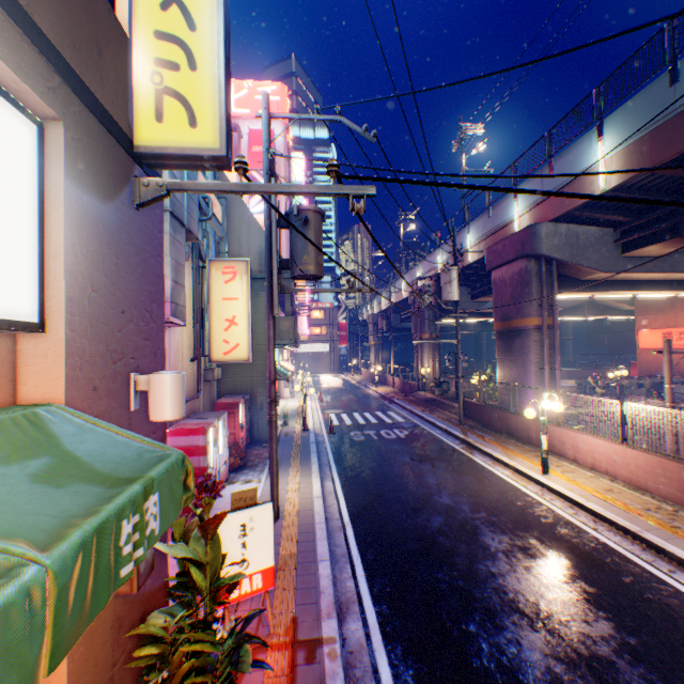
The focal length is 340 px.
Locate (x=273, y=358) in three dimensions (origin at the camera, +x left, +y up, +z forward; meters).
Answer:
(1.60, -0.39, 7.95)

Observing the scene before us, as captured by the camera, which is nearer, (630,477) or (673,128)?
(630,477)

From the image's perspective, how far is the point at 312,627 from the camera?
4754 millimetres

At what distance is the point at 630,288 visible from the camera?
56.1 ft

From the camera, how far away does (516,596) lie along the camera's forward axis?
5.52 m

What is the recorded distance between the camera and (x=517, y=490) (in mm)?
9617

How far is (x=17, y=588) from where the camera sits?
945mm

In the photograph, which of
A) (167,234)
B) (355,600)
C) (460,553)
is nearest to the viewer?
(355,600)

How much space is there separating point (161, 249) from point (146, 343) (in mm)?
1108

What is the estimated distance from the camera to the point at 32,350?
2.18m

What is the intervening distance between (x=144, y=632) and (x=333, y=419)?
17285mm

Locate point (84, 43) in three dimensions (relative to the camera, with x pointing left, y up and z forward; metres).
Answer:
(1.86, 2.16, 2.47)

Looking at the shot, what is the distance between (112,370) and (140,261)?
1.12 metres

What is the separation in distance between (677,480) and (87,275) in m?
11.7

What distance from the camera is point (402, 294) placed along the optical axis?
1486 inches

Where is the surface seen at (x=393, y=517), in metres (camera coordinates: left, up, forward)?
(-1.25, -4.22, 8.22)

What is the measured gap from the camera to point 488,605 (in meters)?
5.36

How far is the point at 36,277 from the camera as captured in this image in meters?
2.12

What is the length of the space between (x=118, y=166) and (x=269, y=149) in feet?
19.9

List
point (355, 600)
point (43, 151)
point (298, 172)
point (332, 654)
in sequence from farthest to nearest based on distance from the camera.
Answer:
point (298, 172) > point (355, 600) > point (332, 654) > point (43, 151)

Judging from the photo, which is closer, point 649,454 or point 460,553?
point 460,553

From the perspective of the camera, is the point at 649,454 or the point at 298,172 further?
the point at 298,172

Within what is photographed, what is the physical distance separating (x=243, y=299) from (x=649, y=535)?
11556 mm
